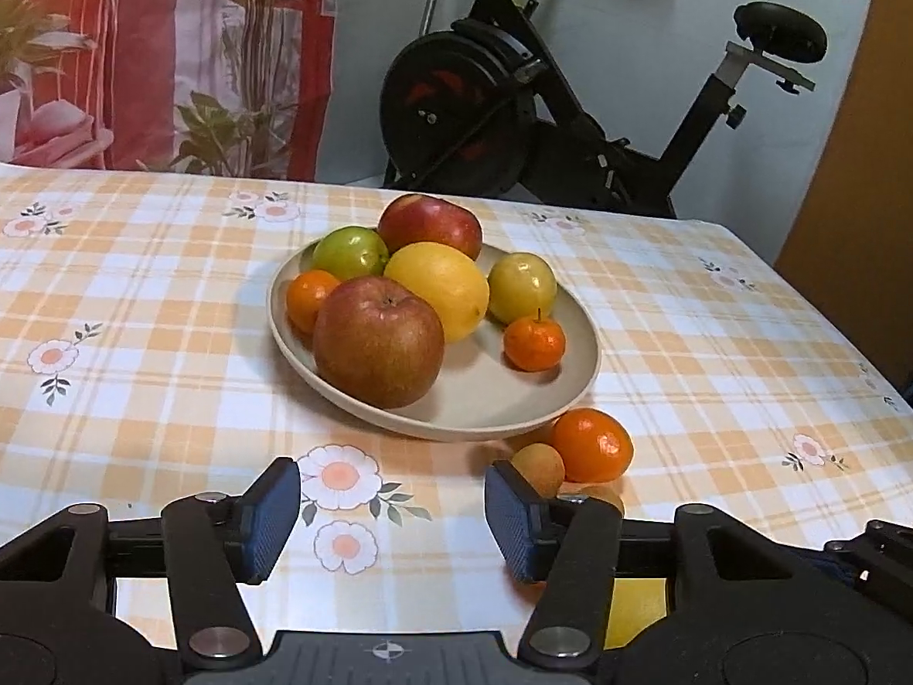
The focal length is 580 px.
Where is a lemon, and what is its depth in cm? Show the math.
Location: (438, 287)
Edge pixels: (408, 243), (480, 323)
Span in the image = √((480 − 408)² + (323 − 243)²) = 108 px
Actual span ≈ 6.0 cm
Distance from the camera = focal length × actual span ÷ span in the image = 580 × 6.0 ÷ 108 = 32.2 cm
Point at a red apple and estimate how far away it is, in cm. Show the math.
Location: (430, 226)
Edge pixels: (378, 221), (482, 230)
Span in the image = √((482 − 378)² + (230 − 221)²) = 104 px
Actual span ≈ 6.7 cm
Distance from the camera = focal length × actual span ÷ span in the image = 580 × 6.7 ÷ 104 = 37.4 cm
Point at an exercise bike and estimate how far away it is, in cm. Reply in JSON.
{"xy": [556, 106], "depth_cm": 121.7}
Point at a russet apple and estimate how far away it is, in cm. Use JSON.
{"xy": [379, 342], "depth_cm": 26.5}
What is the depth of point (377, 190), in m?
0.535
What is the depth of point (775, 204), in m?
1.190
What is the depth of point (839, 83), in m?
0.955
